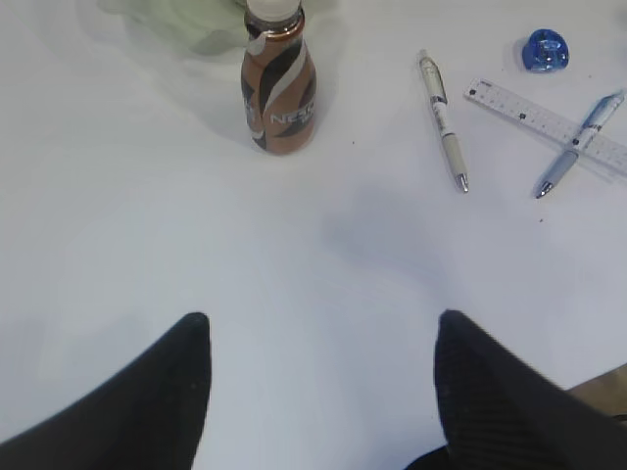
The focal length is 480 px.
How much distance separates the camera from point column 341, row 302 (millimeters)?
around 381 mm

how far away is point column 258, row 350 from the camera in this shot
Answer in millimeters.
around 366 mm

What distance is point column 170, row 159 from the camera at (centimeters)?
around 41.8 cm

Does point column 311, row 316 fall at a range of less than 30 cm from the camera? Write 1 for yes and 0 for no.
0

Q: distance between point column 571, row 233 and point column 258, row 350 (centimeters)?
around 27.6 cm

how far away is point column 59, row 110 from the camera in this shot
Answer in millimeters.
around 431 mm

